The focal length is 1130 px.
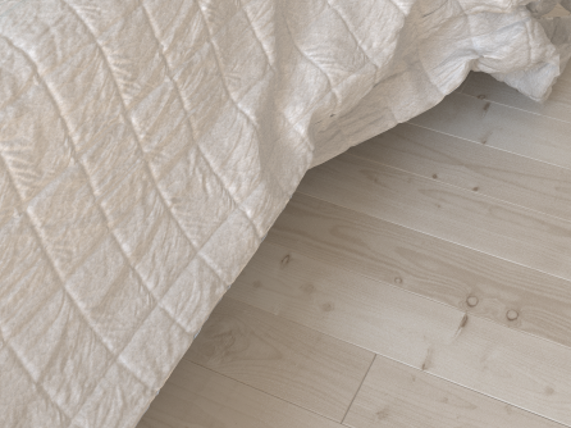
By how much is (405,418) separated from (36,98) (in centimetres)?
59

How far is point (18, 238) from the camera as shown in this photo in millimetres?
969

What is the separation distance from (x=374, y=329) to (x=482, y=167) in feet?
1.20

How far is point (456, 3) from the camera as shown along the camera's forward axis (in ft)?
5.08

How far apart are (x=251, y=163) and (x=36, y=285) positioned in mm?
324

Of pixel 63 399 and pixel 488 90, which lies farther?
pixel 488 90

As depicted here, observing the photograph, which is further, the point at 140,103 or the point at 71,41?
the point at 140,103

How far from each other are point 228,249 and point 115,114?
0.64 feet

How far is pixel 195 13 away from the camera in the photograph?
1.18 metres

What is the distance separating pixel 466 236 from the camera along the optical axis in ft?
5.12

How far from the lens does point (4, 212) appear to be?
3.14 ft

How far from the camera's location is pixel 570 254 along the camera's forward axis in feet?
5.06

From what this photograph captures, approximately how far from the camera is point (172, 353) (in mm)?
1075

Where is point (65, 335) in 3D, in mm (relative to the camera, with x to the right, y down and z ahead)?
(-190, 103, 1000)

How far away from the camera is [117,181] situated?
3.53 feet

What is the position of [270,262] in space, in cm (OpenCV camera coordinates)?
(-2, 6, 151)

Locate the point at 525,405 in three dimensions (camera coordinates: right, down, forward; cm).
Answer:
(27, 21, 135)

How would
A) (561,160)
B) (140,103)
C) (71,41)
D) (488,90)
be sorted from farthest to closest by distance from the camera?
(488,90) → (561,160) → (140,103) → (71,41)

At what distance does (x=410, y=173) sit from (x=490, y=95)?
25cm

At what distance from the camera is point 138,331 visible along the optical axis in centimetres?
107

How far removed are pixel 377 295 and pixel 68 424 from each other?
23.2 inches

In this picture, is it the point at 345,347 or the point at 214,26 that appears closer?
the point at 214,26

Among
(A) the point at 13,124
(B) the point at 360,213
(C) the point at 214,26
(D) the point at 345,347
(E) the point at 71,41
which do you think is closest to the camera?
(A) the point at 13,124
